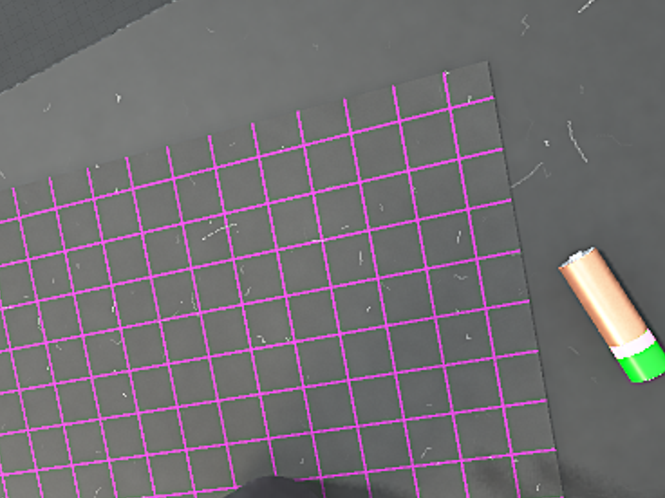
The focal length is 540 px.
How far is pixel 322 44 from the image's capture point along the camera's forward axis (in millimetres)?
233

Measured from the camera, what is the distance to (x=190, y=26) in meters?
0.24

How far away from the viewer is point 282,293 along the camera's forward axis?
0.23m

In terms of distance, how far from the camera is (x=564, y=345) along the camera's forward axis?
0.21 metres

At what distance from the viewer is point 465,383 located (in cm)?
21.2

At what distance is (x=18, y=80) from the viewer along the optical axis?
3.403 ft

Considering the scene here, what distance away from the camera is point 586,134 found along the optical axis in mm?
212

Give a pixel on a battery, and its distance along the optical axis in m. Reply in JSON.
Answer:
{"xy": [615, 316], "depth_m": 0.192}

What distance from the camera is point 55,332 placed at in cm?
24.8

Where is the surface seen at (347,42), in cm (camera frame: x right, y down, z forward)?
(0.6, -8.1, 23.1)
